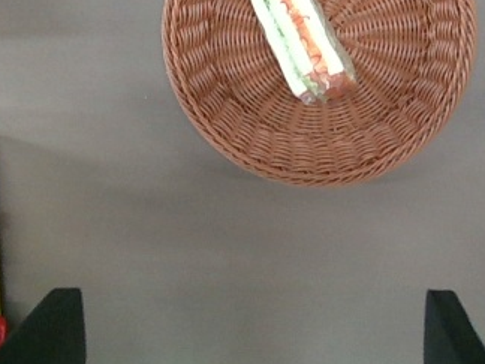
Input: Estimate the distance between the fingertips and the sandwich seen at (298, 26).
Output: About 0.358 meters
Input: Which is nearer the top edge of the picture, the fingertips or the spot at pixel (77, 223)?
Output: The spot at pixel (77, 223)
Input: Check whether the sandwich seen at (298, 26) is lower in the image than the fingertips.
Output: No
